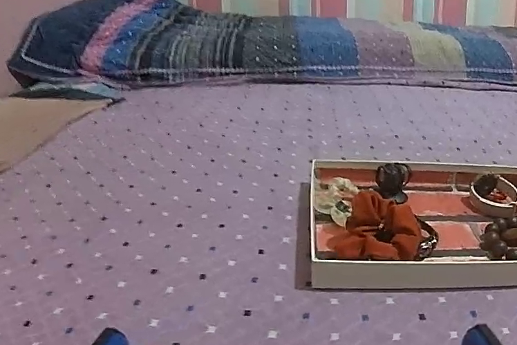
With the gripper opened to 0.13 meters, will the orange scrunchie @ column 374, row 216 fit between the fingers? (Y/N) Y
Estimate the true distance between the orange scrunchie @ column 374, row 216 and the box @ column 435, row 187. Approximately 0.206 meters
